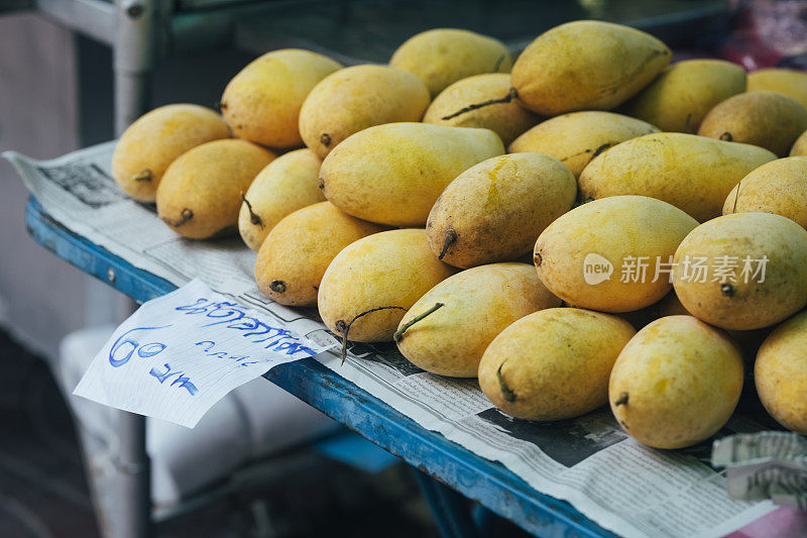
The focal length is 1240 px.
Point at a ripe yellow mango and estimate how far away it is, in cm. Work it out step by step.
Pixel: (673, 171)
Edge pixels: (580, 175), (774, 158)
Apparent size = sqrt((774 - 580)^2 + (175 - 158)^2) = 195 px
True size ≈ 13.2 cm
Distance = focal length * true size / apparent size = 1240 * 13.2 / 195 = 83.9 cm
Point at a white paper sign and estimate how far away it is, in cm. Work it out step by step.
Pixel: (188, 354)
Edge pixels: (79, 383), (317, 344)
Apparent size = sqrt((317 - 79)^2 + (383 - 344)^2) = 241 px
True size ≈ 16.1 cm
Distance = focal length * true size / apparent size = 1240 * 16.1 / 241 = 82.8 cm
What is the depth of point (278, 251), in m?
0.884
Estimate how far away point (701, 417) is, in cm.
71.1
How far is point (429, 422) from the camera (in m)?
0.762
